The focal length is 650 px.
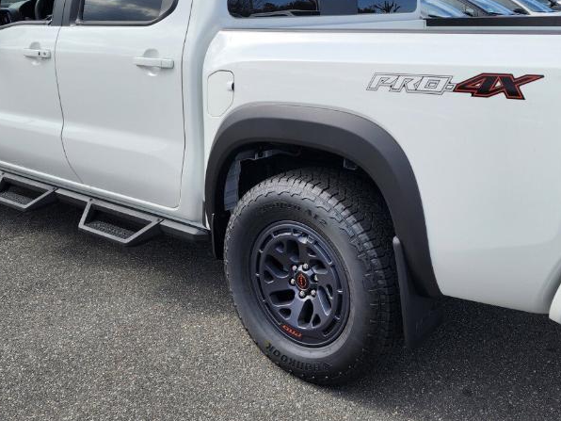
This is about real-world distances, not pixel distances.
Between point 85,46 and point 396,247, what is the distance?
191 cm

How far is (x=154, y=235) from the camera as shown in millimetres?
3206

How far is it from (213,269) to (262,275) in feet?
3.75

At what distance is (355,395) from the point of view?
2651 mm

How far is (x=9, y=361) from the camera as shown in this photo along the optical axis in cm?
291

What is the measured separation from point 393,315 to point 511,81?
97 cm

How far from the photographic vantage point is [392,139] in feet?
7.15

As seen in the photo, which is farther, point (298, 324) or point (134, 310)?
point (134, 310)

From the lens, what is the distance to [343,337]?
251cm

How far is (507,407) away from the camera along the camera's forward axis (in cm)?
255

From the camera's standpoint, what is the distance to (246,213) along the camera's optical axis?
2648 millimetres

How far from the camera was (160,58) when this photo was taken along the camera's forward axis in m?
2.86

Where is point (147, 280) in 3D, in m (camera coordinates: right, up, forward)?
(-0.73, -0.38, 3.69)

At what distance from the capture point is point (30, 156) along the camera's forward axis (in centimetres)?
380

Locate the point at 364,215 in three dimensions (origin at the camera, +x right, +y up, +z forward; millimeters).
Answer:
(308, -16, 2360)

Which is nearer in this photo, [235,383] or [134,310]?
[235,383]

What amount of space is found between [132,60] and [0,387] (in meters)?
1.48

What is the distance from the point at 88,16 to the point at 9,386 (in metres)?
1.77

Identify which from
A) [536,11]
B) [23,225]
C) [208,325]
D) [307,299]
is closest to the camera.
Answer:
[307,299]

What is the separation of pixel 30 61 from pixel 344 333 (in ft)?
7.55

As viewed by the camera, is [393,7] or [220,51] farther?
[393,7]

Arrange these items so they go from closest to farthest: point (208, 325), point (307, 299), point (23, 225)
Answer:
point (307, 299), point (208, 325), point (23, 225)

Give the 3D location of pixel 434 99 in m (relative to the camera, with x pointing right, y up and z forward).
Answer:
(0.50, 0.36, 2.04)
